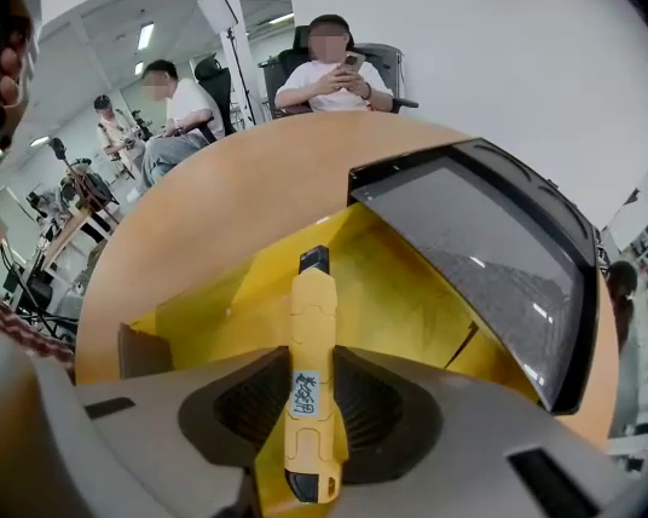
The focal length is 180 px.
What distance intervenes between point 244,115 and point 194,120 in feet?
3.805

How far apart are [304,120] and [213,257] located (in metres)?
0.515

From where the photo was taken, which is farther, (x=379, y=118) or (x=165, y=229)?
(x=379, y=118)

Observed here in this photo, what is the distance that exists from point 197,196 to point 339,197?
0.818 feet

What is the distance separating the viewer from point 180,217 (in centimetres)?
24.8

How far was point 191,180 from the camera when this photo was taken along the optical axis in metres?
0.315

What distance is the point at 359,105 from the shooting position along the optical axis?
79.6 cm

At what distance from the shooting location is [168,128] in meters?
0.862

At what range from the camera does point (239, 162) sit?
33.8 centimetres

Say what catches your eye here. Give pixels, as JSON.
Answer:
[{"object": "yellow utility knife", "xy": [311, 363]}, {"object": "open box", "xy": [411, 303]}]

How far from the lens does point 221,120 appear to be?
44.25 inches

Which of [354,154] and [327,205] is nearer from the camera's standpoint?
[327,205]

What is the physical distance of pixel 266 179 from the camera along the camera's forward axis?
289 millimetres

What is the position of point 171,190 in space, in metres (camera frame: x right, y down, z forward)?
(-0.322, -0.149, 0.303)

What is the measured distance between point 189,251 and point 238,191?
0.127m

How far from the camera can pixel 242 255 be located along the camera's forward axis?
7.81 inches

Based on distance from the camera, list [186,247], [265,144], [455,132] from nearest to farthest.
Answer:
[186,247] → [265,144] → [455,132]

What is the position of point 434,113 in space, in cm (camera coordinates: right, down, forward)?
(116.1, -149.4, 145.8)
